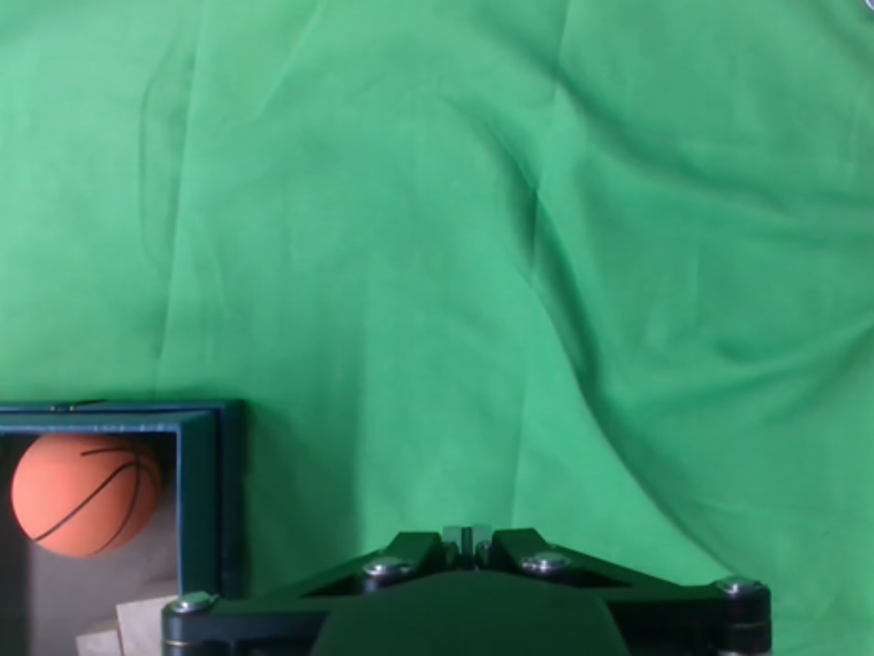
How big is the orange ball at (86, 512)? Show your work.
Physical size ≈ 4.9 cm
Endpoints: (86, 436), (86, 556)
Apparent size = 556 - 436 = 120 px
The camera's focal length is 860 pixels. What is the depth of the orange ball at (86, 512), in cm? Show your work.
Distance = focal length * physical size / apparent size = 860 * 4.9 / 120 = 35.1 cm
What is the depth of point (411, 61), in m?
0.43
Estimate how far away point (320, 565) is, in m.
0.42
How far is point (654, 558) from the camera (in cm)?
42.3
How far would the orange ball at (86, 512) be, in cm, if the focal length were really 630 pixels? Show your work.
Distance = focal length * physical size / apparent size = 630 * 4.9 / 120 = 25.7 cm
